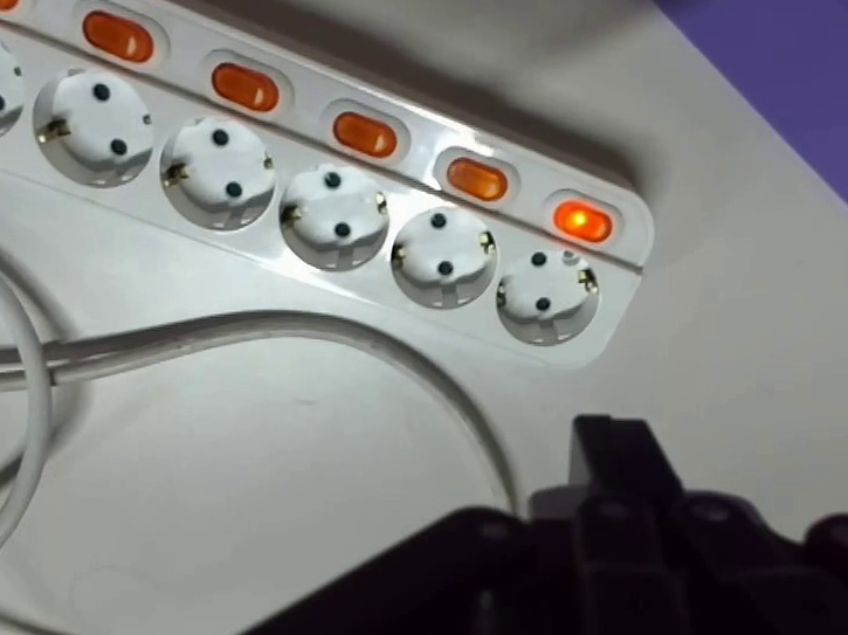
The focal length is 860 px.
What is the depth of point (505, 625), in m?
0.122
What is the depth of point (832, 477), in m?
0.418
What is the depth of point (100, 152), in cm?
30.5
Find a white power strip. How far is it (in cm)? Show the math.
Location: (229, 143)
Edges: (140, 218), (210, 17)
Apparent span = √((210 − 140)² + (218 − 17)²) = 213 px
True span ≈ 7.1 cm
Distance from the camera = focal length × true span ÷ apparent span = 860 × 7.1 ÷ 213 = 28.7 cm
